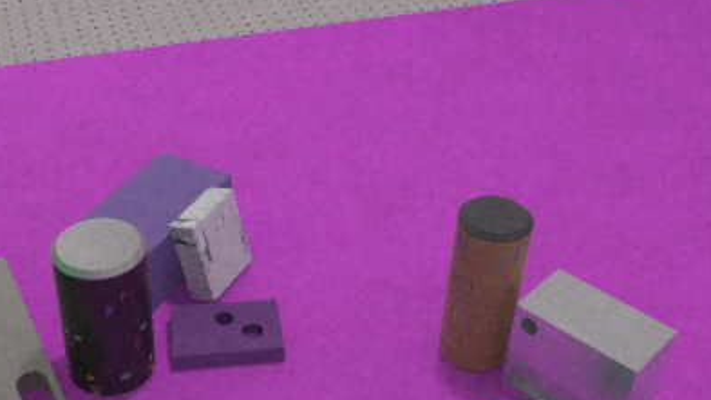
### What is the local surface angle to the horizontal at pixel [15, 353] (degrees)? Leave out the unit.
0

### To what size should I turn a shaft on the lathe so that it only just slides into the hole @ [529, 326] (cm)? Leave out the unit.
1.4

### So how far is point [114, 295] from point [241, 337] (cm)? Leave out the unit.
13.0

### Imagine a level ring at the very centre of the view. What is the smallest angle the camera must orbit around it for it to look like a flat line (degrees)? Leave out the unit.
36

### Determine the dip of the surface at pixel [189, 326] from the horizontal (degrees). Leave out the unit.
0

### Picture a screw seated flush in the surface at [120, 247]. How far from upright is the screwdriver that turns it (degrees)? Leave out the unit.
0

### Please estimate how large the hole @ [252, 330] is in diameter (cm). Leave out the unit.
1.7

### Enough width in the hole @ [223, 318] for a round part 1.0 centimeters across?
Yes.

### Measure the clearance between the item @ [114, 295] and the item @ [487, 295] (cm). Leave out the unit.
21.9

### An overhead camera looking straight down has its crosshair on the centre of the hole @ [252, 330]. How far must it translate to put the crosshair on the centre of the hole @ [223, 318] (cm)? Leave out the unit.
2.7

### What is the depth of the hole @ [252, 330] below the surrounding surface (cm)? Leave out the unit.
0.9

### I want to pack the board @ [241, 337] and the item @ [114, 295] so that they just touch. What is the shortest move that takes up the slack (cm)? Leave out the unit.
1.3

